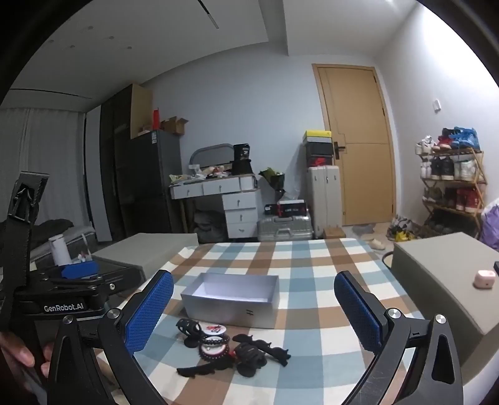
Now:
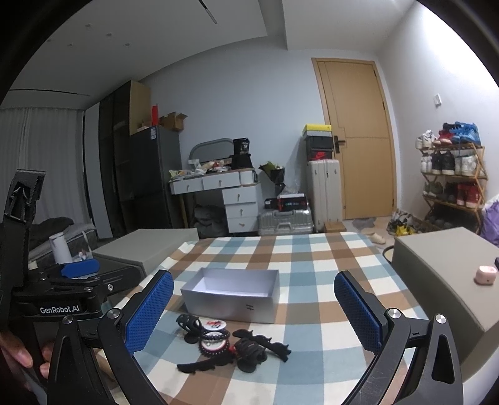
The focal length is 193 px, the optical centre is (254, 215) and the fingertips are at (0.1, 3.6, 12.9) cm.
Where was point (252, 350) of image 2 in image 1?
[252, 355]
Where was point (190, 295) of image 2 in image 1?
[190, 299]
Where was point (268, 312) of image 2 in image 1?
[268, 317]
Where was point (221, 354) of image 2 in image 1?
[221, 358]
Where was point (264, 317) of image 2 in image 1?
[264, 322]
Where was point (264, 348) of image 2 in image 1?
[264, 353]
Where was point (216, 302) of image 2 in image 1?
[216, 307]
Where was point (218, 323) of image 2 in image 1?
[218, 328]
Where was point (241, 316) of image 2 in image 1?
[240, 321]
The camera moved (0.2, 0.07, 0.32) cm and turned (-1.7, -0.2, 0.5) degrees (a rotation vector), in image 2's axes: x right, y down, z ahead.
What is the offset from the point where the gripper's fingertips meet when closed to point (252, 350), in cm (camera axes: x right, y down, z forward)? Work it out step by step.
Same point in image 1: (252, 355)
Lens distortion: too large to triangulate
Depth: about 21.3 cm
Right of the camera: about -0.4 cm
Down from the camera: about 18.2 cm
From the fingertips = (right, down, depth) - fingertips = (-0.4, 18.2, 21.3) - (0.1, 3.6, 12.9) = (-0.5, 14.6, 8.4) cm
Between the fingers? no
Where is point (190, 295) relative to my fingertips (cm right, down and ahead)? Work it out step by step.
Same point in image 1: (190, 299)
Lens distortion: too large to triangulate
Depth: about 33.4 cm
Right of the camera: about -12.4 cm
Down from the camera: about 15.3 cm
From the fingertips = (right, down, depth) - fingertips = (-12.4, 15.3, 33.4) - (0.1, 3.6, 12.9) = (-12.5, 11.7, 20.5) cm
Between the fingers? no
